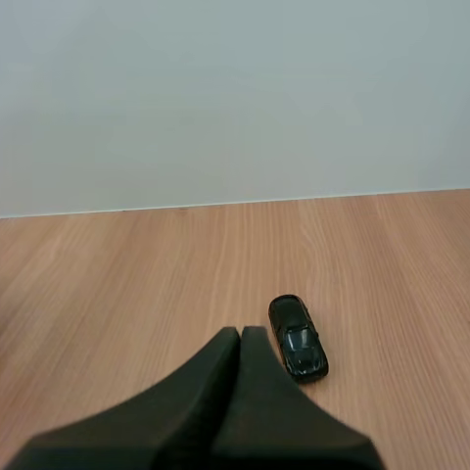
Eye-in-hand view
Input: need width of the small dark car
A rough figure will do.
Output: around 3 centimeters
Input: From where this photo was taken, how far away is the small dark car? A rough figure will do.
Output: around 24 centimeters
